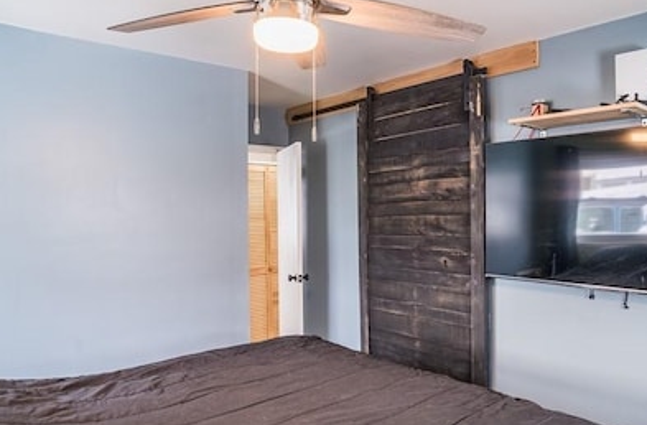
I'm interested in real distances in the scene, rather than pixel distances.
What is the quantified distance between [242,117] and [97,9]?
3.93 feet

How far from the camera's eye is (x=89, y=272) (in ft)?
9.50

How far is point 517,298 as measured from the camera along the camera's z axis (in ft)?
9.25

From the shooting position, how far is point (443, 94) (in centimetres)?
312

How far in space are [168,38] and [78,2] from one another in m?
0.55

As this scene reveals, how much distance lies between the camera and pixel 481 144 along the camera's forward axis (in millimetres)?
2900

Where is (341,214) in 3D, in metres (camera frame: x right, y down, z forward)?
(0.17, 0.02, 4.14)

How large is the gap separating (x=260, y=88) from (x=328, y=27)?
1.45 meters

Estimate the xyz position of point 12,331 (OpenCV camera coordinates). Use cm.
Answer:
(-158, 61, 268)

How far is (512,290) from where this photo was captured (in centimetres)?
284

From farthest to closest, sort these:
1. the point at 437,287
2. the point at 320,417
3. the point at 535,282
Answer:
1. the point at 437,287
2. the point at 535,282
3. the point at 320,417

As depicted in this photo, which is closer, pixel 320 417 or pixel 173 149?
pixel 320 417

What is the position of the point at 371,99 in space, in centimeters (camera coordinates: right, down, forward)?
(37, -85, 365)

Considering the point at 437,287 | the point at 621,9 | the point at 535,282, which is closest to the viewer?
the point at 621,9

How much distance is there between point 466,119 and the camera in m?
2.97

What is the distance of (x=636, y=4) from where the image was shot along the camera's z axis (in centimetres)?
217

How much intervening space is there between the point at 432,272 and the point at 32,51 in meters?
2.63

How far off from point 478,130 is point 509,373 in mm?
1483

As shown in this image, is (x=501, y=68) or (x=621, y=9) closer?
(x=621, y=9)

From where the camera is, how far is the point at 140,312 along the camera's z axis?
304 centimetres

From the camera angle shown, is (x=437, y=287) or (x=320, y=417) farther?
(x=437, y=287)

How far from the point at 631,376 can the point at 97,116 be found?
10.5 ft

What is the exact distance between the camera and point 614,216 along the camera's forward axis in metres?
2.24
